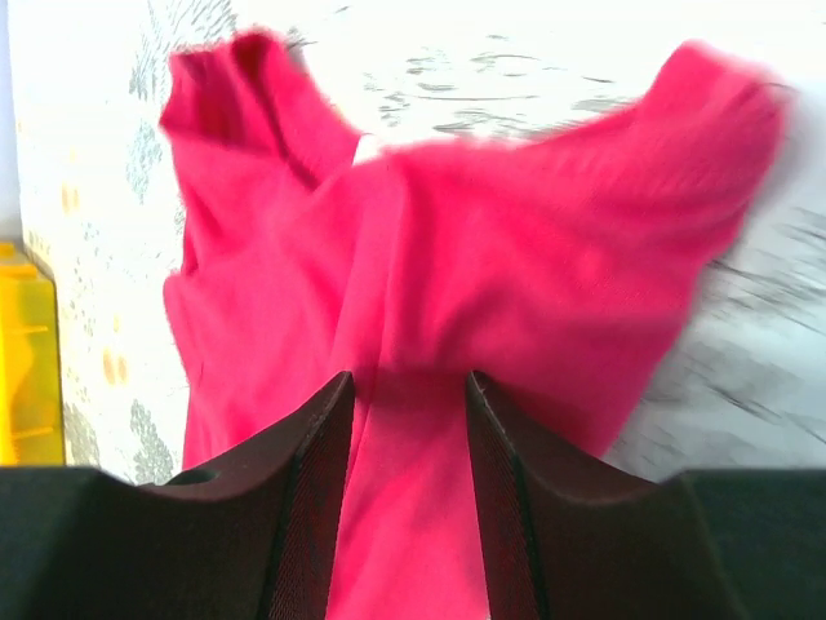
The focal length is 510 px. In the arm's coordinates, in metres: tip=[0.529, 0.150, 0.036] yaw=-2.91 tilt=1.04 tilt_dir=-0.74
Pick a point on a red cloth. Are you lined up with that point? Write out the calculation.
Red cloth: at (537, 265)
Going straight down, the gripper lands at: (425, 377)
Gap right in the picture ≈ 0.038 m
Gap up in the picture ≈ 0.033 m
Picture right, in the arm's axes = (cos(yaw), sin(yaw)) = (cos(-2.91), sin(-2.91)) = (-0.973, -0.230)
Picture up, in the arm's axes = (-sin(yaw), cos(yaw)) = (0.230, -0.973)
Move = gap right × picture right + gap up × picture up = 0.038 × (-0.973, -0.230) + 0.033 × (0.230, -0.973) = (-0.029, -0.041) m
Target = tip + move = (0.529, 0.150) + (-0.029, -0.041) = (0.500, 0.109) m
Length of the move = √((-0.029)² + (-0.041)²) = 0.050 m
Lined up (within 0.02 m)? 0.050 ≥ 0.02, so no
